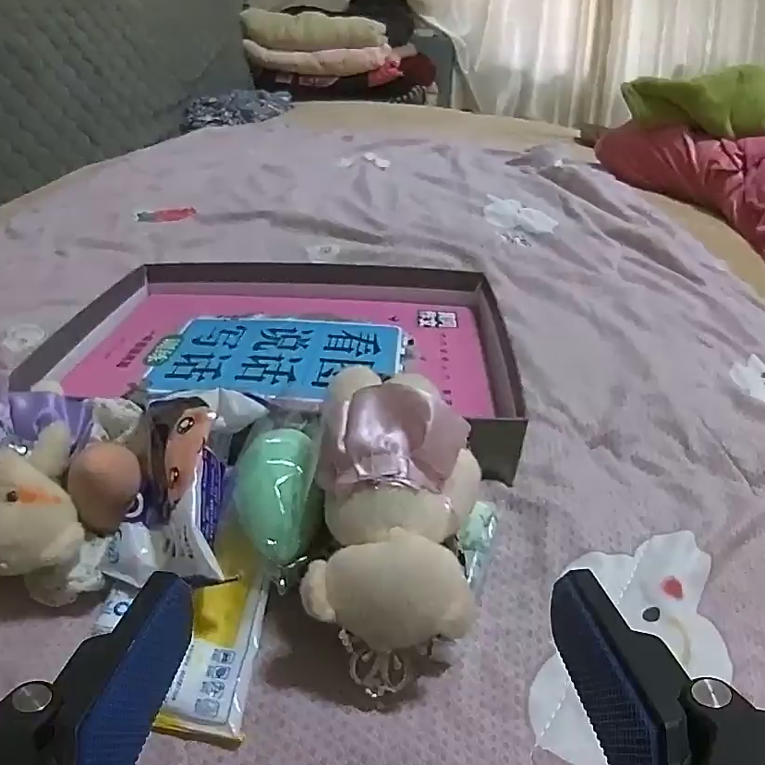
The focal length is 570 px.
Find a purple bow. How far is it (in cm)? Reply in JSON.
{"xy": [398, 433], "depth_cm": 20.4}
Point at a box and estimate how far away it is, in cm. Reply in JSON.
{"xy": [450, 317], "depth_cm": 44.9}
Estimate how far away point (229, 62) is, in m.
1.491
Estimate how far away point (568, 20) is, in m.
2.133
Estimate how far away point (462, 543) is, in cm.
22.9
